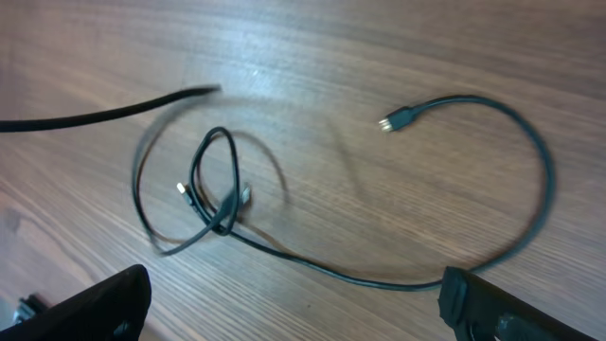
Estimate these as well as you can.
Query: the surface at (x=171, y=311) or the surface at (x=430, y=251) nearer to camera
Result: The closer one is the surface at (x=430, y=251).
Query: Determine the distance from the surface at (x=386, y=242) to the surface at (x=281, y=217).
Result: That's roughly 0.108m.
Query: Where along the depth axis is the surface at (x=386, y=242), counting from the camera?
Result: About 0.282m.
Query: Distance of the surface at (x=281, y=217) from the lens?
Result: I'd estimate 0.322m.
